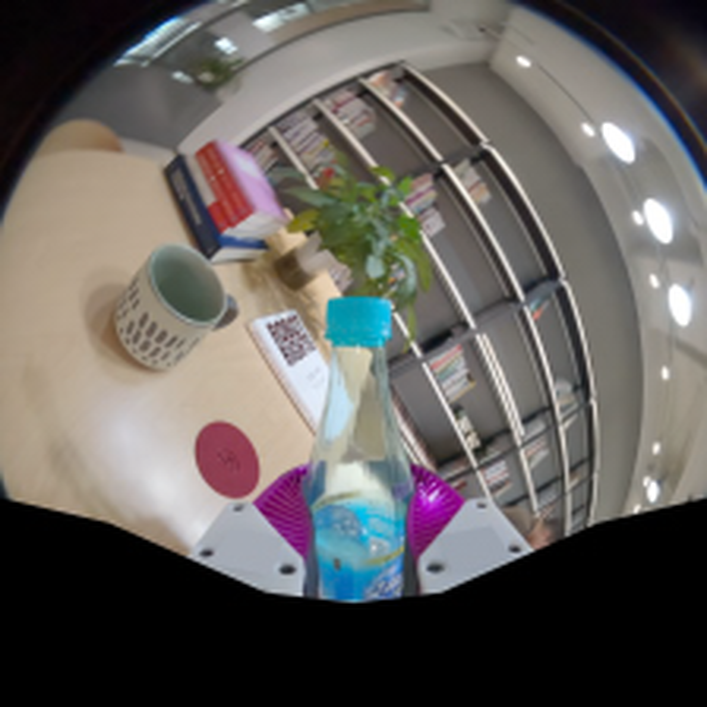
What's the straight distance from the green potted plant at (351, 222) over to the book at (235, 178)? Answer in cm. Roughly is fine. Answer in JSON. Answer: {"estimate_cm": 23}
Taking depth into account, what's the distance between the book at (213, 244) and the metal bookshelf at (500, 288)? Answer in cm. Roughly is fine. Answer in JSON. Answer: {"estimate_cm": 201}
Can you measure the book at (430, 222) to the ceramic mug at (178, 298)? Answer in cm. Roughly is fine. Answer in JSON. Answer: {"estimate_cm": 182}
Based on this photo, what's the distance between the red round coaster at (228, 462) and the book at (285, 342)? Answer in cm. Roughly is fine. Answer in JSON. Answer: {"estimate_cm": 25}
